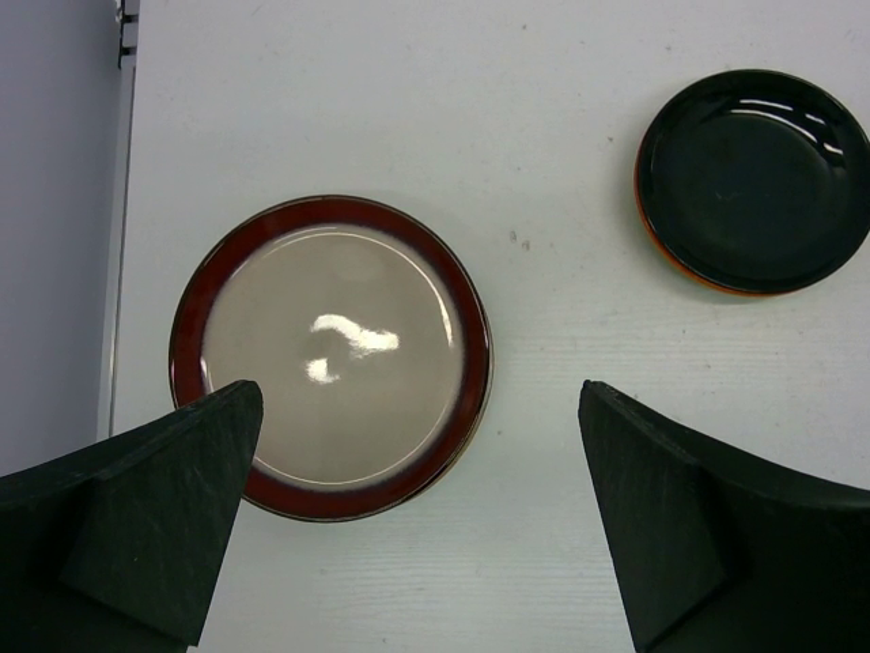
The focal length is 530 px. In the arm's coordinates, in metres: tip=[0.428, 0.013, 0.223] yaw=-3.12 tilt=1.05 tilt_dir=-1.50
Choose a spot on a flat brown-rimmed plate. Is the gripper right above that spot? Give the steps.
Flat brown-rimmed plate: pixel (331, 357)
Spot straight below the gripper: (459, 407)
Error right in the image: about -0.085 m
Error up in the image: about 0.035 m
Image right, in the arm's axes = (cos(yaw), sin(yaw)) = (cos(-3.12), sin(-3.12)) = (-1.000, -0.022)
Image up, in the arm's axes = (-sin(yaw), cos(yaw)) = (0.022, -1.000)
Move = error right * image right + error up * image up = -0.085 * (-1.000, -0.022) + 0.035 * (0.022, -1.000) = (0.086, -0.033) m
Goal = tip + move = (0.428, 0.013) + (0.086, -0.033) = (0.514, -0.020) m
Distance to move = sqrt(0.086^2 + (-0.033)^2) = 0.092 m
Lined up (within 0.02 m)? 0.092 >= 0.02, so no
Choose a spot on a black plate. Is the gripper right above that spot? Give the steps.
Black plate: pixel (755, 177)
Spot straight below the gripper: (459, 407)
Error right in the image: about 0.198 m
Error up in the image: about 0.148 m
Image right, in the arm's axes = (cos(yaw), sin(yaw)) = (cos(-3.12), sin(-3.12)) = (-1.000, -0.022)
Image up, in the arm's axes = (-sin(yaw), cos(yaw)) = (0.022, -1.000)
Move = error right * image right + error up * image up = 0.198 * (-1.000, -0.022) + 0.148 * (0.022, -1.000) = (-0.195, -0.152) m
Goal = tip + move = (0.428, 0.013) + (-0.195, -0.152) = (0.233, -0.139) m
Distance to move = sqrt((-0.195)^2 + (-0.152)^2) = 0.247 m
Lined up (within 0.02 m)? 0.247 >= 0.02, so no
